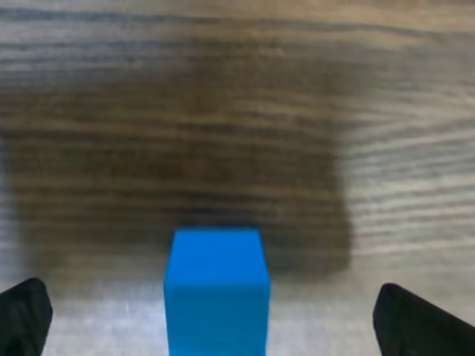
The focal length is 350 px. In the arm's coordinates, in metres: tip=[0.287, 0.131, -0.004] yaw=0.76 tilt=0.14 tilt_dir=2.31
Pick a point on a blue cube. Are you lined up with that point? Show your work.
Blue cube: at (217, 286)
Going straight down, the gripper lands at: (212, 300)
Error right in the picture ≈ 0.001 m
Error up in the picture ≈ 0.014 m
Picture right, in the arm's axes = (cos(yaw), sin(yaw)) = (cos(0.76), sin(0.76)) = (0.725, 0.689)
Picture up, in the arm's axes = (-sin(yaw), cos(yaw)) = (-0.689, 0.725)
Move = error right × picture right + error up × picture up = 0.001 × (0.725, 0.689) + 0.014 × (-0.689, 0.725) = (-0.009, 0.011) m
New position = tip + move = (0.287, 0.131) + (-0.009, 0.011) = (0.278, 0.142) m
Distance to move = √((-0.009)² + 0.011²) = 0.014 m
Lined up (within 0.02 m)? 0.014 < 0.02, so yes
